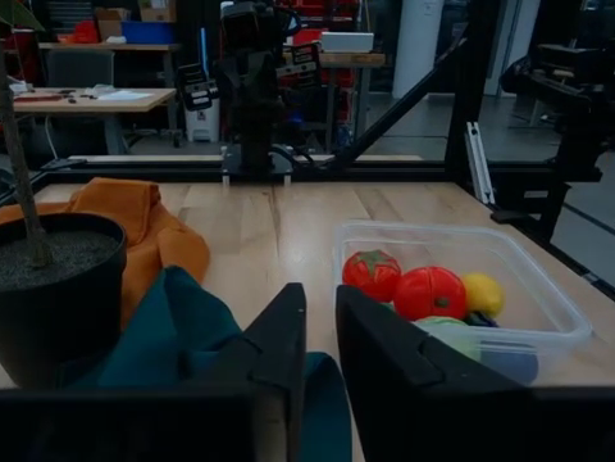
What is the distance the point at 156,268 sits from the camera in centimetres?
39.2

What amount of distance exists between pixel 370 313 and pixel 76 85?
3338 mm

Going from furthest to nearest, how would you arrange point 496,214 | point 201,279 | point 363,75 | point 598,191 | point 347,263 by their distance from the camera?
point 598,191 > point 363,75 > point 496,214 > point 201,279 > point 347,263

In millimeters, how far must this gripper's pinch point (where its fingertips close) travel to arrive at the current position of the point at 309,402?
189

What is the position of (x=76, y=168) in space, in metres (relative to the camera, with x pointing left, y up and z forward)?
(0.429, 0.115, 0.743)

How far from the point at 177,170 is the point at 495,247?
54.6 centimetres

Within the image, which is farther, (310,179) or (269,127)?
(310,179)

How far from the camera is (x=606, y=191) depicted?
3.679 metres

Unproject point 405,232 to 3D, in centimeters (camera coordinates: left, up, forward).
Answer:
(-9.7, -0.2, 42.0)

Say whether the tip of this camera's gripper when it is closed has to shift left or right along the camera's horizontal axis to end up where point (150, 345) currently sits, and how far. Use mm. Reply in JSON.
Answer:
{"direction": "left", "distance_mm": 98}

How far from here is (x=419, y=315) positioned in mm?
336

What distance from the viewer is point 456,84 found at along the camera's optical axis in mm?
725

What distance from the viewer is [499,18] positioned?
2.242 ft

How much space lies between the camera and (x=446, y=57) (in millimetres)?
708

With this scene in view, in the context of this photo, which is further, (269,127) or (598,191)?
(598,191)

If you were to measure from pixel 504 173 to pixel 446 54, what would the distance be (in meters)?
0.242

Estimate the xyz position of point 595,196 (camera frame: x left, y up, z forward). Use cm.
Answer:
(-238.4, 28.0, 356.6)

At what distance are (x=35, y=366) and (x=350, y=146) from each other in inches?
23.85

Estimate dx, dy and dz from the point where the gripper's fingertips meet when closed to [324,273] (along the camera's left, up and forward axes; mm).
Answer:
(-15, -27, 352)

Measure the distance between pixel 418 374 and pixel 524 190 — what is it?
2.753 feet

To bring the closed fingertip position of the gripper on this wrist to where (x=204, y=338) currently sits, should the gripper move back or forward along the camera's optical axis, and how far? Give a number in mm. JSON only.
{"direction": "forward", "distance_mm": 210}

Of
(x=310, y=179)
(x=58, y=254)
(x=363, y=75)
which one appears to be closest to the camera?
(x=58, y=254)

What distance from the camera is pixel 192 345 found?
0.312 m

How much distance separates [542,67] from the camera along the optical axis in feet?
2.983

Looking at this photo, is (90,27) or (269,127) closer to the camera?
(269,127)

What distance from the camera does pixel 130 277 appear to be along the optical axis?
372mm

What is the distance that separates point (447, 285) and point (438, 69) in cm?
50.0
